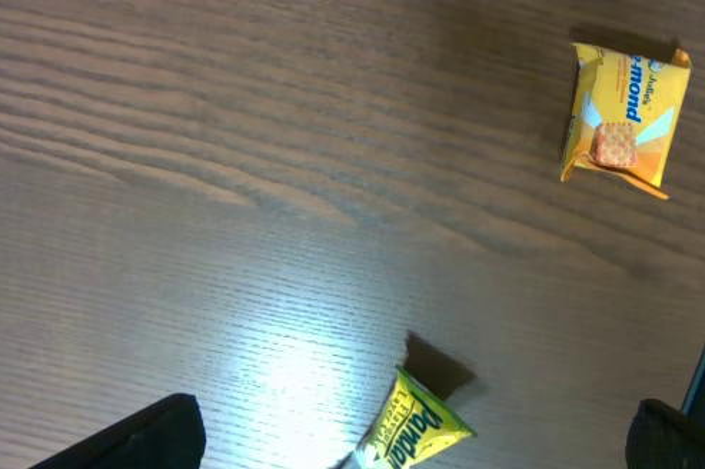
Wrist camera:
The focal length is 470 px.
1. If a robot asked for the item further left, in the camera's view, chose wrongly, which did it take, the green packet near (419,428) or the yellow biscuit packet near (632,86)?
the yellow biscuit packet
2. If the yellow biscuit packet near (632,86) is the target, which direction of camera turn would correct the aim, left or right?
right
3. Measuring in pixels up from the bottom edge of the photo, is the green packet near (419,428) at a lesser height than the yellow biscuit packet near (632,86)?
yes
